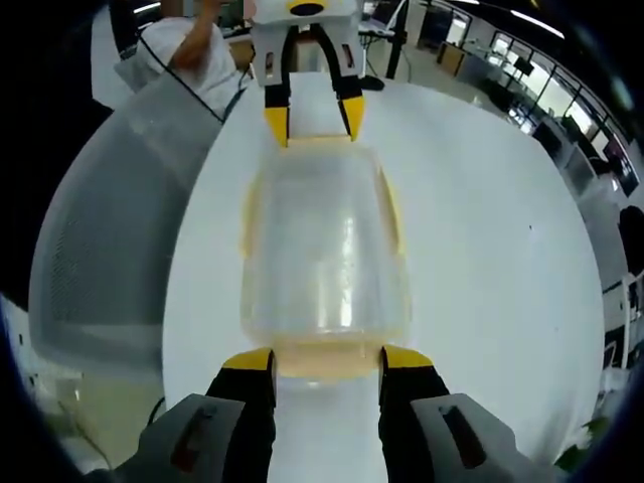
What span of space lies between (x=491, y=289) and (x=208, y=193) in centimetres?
41.1

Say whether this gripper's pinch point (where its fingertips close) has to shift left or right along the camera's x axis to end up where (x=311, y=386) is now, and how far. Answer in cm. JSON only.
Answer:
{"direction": "left", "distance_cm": 2.4}

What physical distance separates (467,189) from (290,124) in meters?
0.32

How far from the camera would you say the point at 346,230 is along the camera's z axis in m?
0.20

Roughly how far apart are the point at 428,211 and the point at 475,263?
0.10m

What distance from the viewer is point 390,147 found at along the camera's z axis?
0.31m

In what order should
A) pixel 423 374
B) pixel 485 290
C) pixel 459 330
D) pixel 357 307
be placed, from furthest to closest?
pixel 485 290
pixel 459 330
pixel 357 307
pixel 423 374

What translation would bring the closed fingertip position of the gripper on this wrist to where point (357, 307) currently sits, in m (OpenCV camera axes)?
(0.016, -0.006, 0.046)

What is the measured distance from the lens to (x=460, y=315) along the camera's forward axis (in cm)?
20.8

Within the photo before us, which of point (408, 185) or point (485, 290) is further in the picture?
point (408, 185)

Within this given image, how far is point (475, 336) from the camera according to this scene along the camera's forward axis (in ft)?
0.64

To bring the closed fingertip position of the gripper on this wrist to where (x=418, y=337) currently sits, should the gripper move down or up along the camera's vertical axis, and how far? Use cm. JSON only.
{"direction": "down", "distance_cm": 3.9}

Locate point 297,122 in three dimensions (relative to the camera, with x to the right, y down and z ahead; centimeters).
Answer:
(-4.9, -22.4, 32.8)

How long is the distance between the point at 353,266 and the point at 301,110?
1.086 ft

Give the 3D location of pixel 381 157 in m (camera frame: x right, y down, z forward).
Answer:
(0.087, -0.140, 0.299)

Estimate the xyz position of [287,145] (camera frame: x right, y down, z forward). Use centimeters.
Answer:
(-3.7, -10.1, 19.0)

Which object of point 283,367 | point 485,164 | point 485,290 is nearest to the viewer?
point 283,367

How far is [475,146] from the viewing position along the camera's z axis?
350mm

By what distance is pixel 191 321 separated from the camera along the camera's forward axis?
0.640 feet

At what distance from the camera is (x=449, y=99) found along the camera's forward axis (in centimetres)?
45.6

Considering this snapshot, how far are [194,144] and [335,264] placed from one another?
32.0cm

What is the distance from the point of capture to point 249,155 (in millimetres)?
290

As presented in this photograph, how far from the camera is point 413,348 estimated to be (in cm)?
19.4

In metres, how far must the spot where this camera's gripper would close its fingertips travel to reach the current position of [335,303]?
0.05

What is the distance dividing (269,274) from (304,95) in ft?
1.33

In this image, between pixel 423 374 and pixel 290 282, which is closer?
pixel 423 374

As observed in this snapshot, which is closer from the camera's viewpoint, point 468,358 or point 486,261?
point 468,358
